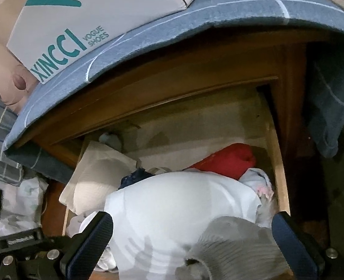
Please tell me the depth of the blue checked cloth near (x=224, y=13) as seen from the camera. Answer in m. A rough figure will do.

0.08 metres.

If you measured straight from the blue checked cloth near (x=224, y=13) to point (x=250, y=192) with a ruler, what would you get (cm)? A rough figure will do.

18 centimetres.

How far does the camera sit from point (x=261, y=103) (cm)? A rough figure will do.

24 centimetres.

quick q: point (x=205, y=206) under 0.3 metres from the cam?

Yes.

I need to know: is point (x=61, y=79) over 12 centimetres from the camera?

Yes.

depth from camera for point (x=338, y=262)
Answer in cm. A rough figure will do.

4 centimetres.

